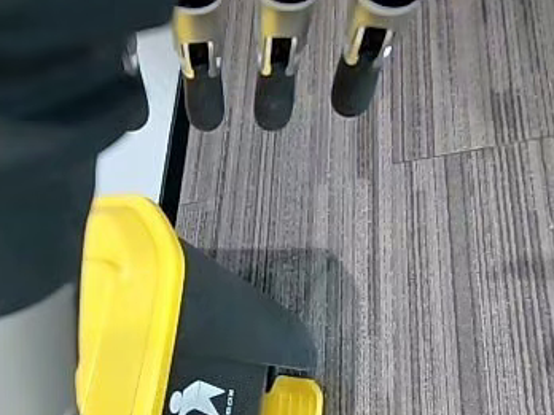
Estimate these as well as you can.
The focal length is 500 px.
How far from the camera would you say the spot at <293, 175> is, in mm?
799 millimeters.

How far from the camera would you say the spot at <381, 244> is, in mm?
710 millimeters.

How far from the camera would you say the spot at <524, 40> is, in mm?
751 millimeters.

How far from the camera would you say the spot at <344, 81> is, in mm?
181 millimeters.

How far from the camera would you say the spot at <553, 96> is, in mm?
710 millimeters.

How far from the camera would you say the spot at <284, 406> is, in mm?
623 millimeters.

